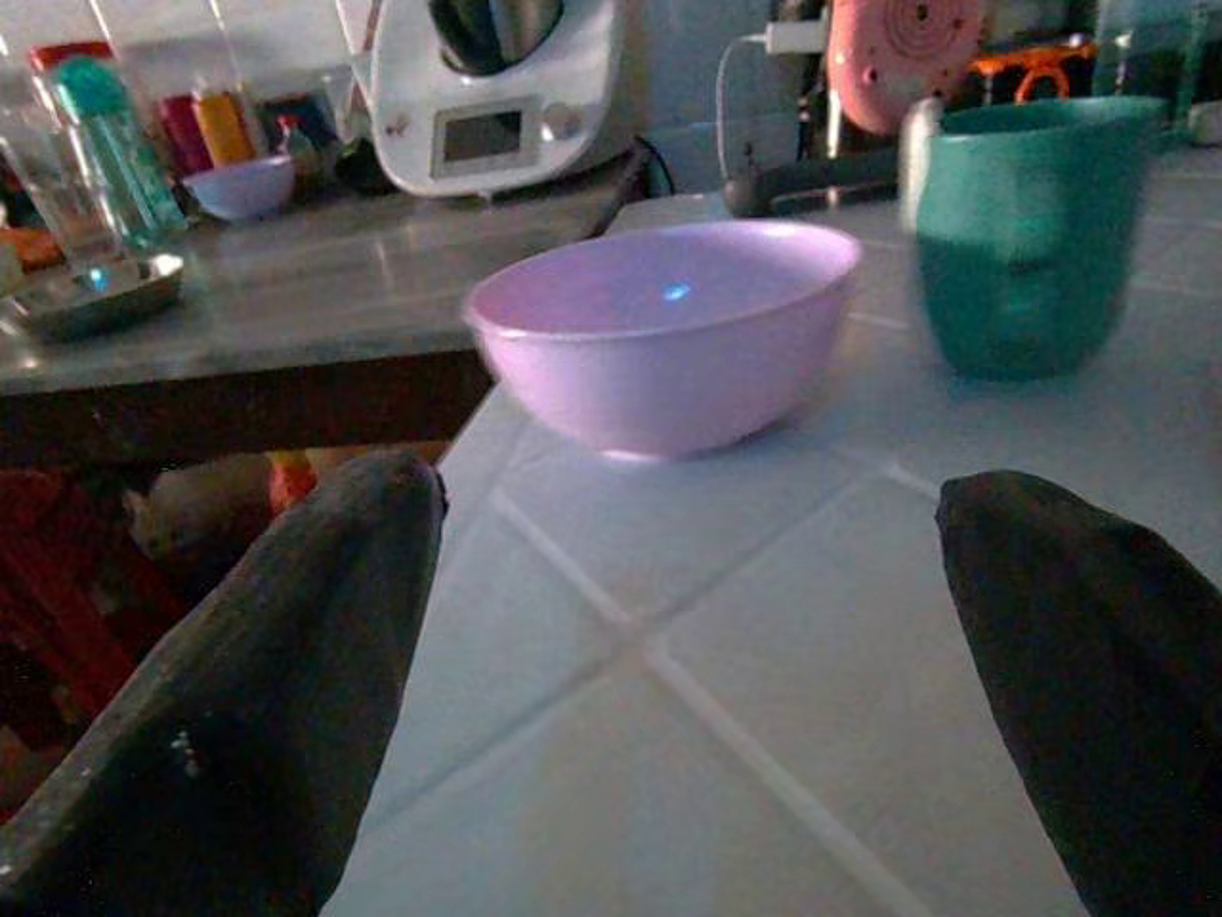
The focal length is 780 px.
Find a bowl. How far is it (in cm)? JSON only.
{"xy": [655, 342], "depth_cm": 21.3}
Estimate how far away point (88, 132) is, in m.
0.872
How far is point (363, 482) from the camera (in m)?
0.083
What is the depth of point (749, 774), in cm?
15.4
